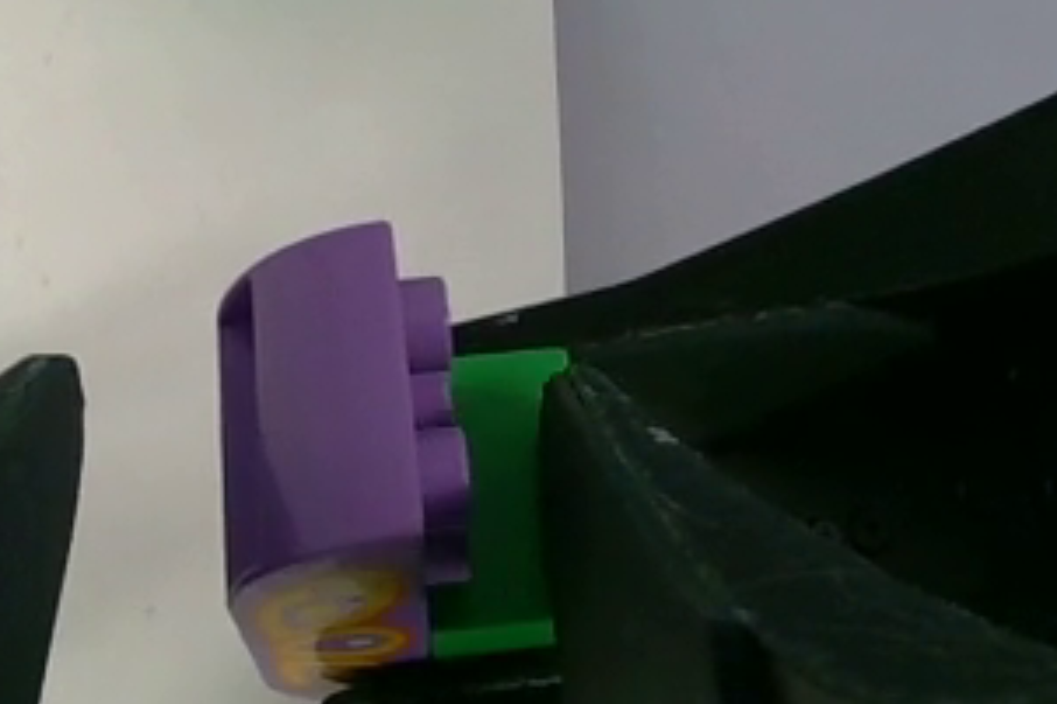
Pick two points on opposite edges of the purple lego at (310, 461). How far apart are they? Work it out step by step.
True size ~ 2.1 cm
Edges: (226, 466), (464, 454)
Apparent size = sqrt((464 - 226)**2 + (466 - 454)**2) = 238 px
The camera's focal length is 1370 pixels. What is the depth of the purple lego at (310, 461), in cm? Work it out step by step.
Distance from the camera = focal length * true size / apparent size = 1370 * 2.1 / 238 = 12.1 cm
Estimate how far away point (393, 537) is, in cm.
11.4
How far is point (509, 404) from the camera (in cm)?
15.0
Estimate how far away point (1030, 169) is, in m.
0.160
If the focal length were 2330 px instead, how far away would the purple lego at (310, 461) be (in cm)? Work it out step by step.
Distance from the camera = focal length * true size / apparent size = 2330 * 2.1 / 238 = 20.6 cm
